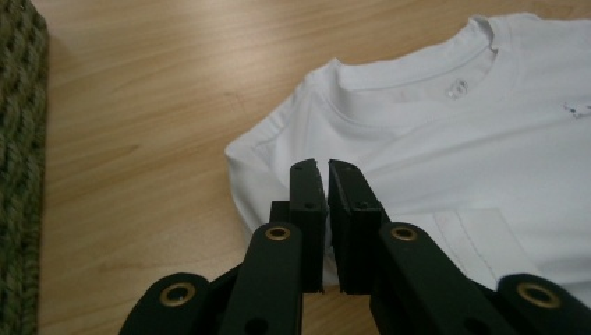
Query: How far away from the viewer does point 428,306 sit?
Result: About 5 cm.
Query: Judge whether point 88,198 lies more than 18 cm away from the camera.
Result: No.
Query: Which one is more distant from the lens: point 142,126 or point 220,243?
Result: Point 142,126.
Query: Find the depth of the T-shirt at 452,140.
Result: About 15 cm.
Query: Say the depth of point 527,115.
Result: About 16 cm.
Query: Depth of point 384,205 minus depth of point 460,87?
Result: About -5 cm.
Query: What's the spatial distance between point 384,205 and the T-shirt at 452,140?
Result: About 6 cm.
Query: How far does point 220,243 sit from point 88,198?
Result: About 7 cm.
